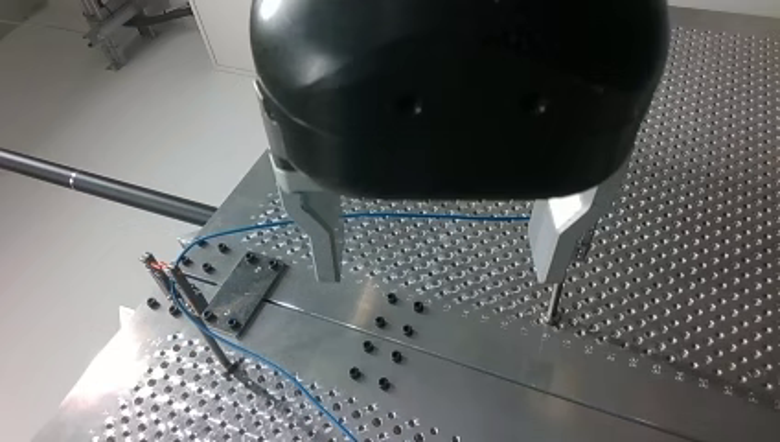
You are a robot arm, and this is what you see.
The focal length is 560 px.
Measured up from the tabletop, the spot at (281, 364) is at 0 in.
